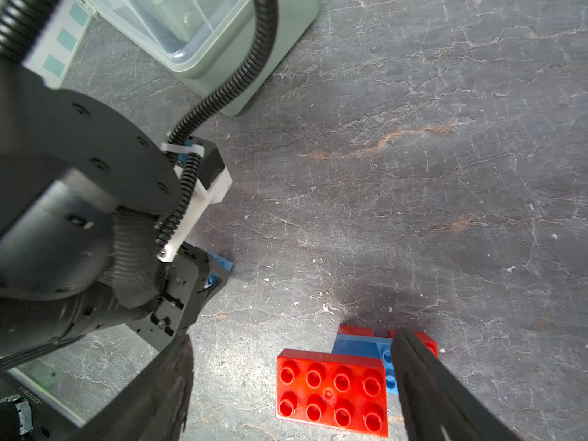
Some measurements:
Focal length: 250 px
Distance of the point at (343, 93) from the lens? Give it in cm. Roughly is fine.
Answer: Looking through the camera, the point at (343, 93) is about 31 cm away.
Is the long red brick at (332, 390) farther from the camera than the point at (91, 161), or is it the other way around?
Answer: From the camera's viewpoint, the farther of the long red brick at (332, 390) and the point at (91, 161) is the long red brick at (332, 390).
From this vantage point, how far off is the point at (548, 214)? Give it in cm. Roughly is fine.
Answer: Relative to the camera, the point at (548, 214) sits at a depth of 24 cm.
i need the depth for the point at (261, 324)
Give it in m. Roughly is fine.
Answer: The camera sees the point at (261, 324) at a depth of 0.28 m.
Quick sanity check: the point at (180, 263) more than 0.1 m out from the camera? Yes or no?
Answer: Yes
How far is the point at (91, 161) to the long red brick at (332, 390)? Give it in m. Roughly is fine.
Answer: The straight-line distance between the point at (91, 161) and the long red brick at (332, 390) is 0.16 m.
